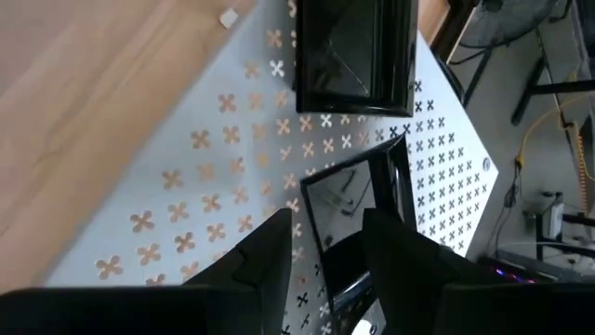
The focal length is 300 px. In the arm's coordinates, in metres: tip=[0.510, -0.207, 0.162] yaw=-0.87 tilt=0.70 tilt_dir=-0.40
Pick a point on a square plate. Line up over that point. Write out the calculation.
Square plate: at (358, 201)
Going straight down, the gripper lands at: (296, 209)
Offset right in the picture ≈ 0.034 m
Offset up in the picture ≈ 0.000 m
Picture right, in the arm's axes = (cos(yaw), sin(yaw)) = (cos(-0.87), sin(-0.87)) = (0.645, -0.764)
Picture up, in the arm's axes = (-sin(yaw), cos(yaw)) = (0.764, 0.645)
Move = offset right × picture right + offset up × picture up = 0.034 × (0.645, -0.764) + 0.000 × (0.764, 0.645) = (0.022, -0.026) m
Target = tip + move = (0.510, -0.207) + (0.022, -0.026) = (0.532, -0.233) m
Distance to move = √(0.022² + (-0.026)²) = 0.034 m
Lined up to begin with (within 0.02 m)? 0.034 ≥ 0.02, so no
